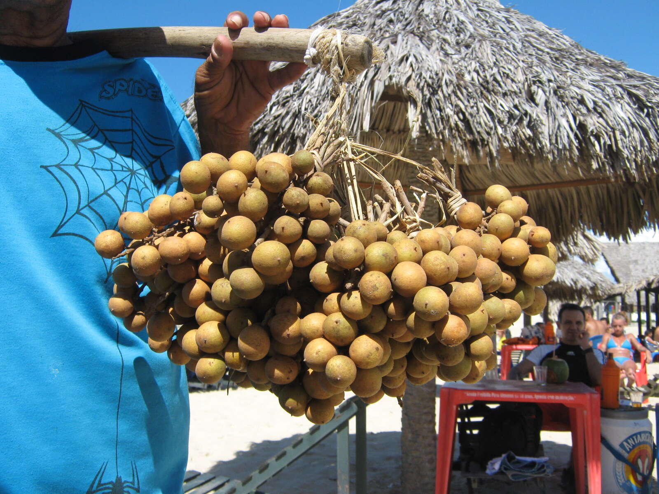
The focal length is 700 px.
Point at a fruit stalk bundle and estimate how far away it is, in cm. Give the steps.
Pixel: (323, 282)
Edges: (99, 252), (543, 295)
Span in the image = √((543 − 99)² + (295 − 252)²) = 446 px
Actual span ≈ 39.1 cm
Depth = focal length × actual span / span in the image = 700 × 39.1 / 446 = 61.4 cm
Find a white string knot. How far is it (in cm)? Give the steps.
Pixel: (312, 47)
Edges: (308, 66), (319, 26)
Span in the image = √((319 − 308)² + (66 − 26)²) = 41 px
Actual span ≈ 4.4 cm
Depth = focal length × actual span / span in the image = 700 × 4.4 / 41 = 75.1 cm
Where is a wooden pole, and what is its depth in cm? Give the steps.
Pixel: (205, 39)
Edges: (68, 33), (371, 49)
Span in the image = √((371 − 68)² + (49 − 33)²) = 303 px
Actual span ≈ 34.8 cm
Depth = focal length × actual span / span in the image = 700 × 34.8 / 303 = 80.4 cm
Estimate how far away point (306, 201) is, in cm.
59.2
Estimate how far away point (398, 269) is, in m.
0.57
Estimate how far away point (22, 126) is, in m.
0.74
